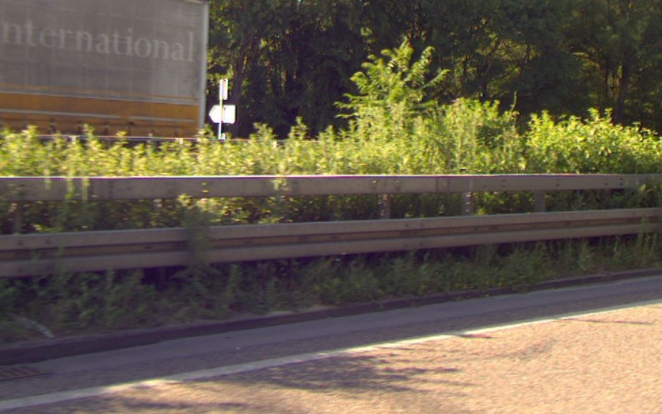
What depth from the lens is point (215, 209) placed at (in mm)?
6963

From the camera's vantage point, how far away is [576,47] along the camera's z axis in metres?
51.2

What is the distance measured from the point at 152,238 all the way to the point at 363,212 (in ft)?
9.53

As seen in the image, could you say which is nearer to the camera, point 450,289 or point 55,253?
point 55,253

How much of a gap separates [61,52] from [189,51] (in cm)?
274

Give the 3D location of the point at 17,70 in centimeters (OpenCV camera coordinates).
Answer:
(-550, -227, 1293)

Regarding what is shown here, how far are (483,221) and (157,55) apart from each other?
8.21 m

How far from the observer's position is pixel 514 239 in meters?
9.57

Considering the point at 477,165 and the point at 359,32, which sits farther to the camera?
the point at 359,32

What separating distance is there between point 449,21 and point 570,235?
1164 inches

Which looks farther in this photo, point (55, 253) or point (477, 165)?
point (477, 165)

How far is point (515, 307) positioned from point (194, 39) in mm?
9750

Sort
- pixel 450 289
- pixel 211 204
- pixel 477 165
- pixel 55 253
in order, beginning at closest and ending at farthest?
pixel 55 253
pixel 211 204
pixel 450 289
pixel 477 165

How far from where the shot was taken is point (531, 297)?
8209 millimetres

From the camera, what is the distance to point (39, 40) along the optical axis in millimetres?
13207

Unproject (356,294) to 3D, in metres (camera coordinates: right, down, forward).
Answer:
(0.21, 0.77, 7.51)

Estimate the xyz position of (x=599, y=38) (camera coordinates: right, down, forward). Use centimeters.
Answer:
(1413, -877, 4446)

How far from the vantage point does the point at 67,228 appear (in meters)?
5.83

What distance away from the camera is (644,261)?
1078cm

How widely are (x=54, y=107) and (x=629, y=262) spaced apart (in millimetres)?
9394

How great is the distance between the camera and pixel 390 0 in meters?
38.6

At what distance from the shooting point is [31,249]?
18.7 feet

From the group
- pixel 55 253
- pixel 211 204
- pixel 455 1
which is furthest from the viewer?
pixel 455 1
